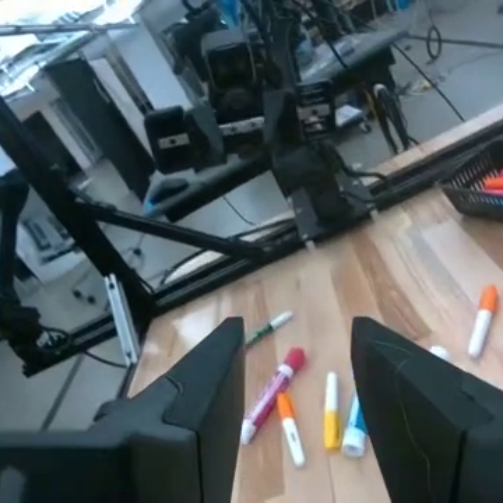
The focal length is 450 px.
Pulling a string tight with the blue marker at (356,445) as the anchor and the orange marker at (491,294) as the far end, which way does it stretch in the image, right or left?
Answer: Right
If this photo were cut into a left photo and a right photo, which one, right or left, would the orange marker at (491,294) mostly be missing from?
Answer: Left
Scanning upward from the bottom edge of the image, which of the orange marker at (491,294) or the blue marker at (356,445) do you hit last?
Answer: The orange marker
